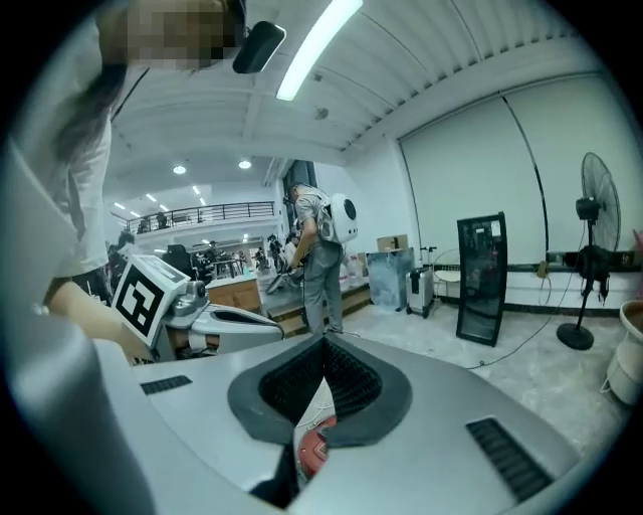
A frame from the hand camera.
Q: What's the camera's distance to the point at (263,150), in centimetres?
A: around 204.9 centimetres
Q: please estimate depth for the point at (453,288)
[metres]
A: around 1.633 metres
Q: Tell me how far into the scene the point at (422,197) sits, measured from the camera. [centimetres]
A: around 200.6 centimetres
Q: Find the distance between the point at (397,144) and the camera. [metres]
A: around 2.033 metres
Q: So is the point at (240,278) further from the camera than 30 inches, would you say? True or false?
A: true
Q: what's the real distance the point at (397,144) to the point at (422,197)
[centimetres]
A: around 101.9 centimetres
